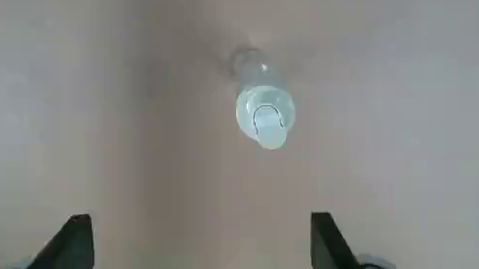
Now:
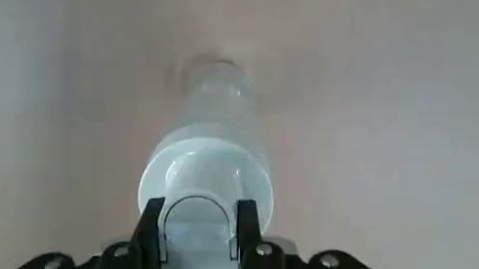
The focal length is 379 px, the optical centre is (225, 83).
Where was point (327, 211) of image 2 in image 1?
[322, 134]
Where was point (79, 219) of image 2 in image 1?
[163, 160]
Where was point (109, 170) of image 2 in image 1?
[179, 125]
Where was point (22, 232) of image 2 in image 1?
[128, 173]
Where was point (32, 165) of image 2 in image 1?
[130, 128]
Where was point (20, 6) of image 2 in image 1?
[113, 29]
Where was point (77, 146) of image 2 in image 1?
[157, 113]
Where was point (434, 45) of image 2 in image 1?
[375, 18]
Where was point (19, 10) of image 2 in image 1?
[112, 31]
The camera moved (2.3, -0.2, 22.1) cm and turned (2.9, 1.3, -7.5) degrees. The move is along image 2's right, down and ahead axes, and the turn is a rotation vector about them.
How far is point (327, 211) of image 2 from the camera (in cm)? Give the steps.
Match in image 1: (322, 134)
Lens distortion: small
Without the rotation = (322, 134) rotated by (-2.9, -1.3, 7.5) degrees = (305, 165)
Parallax in y = 165 − 211 = -46 px
Pixels from centre = 165 − 83 = 82 px
Depth = (focal length × move down − pixels from centre × move ahead) / parallax = (379 × (-0.2) − 82 × 22.1) / (-46) = (-75.8 − 1812.2) / (-46) = -1888 / (-46) = 41.0 cm
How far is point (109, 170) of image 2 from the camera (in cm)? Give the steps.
Match in image 1: (179, 125)
Lens distortion: small
Without the rotation = (179, 125) rotated by (-2.9, -1.3, 7.5) degrees = (164, 138)
Parallax in x = 164 − 109 = 55 px
Pixels from centre = 164 − 225 = -61 px
Depth = (focal length × move right − pixels from centre × move ahead) / parallax = (379 × 2.3 − (-61) × 22.1) / 55 = (871.7 − (-1348.1)) / 55 = 2219.8 / 55 = 40.4 cm
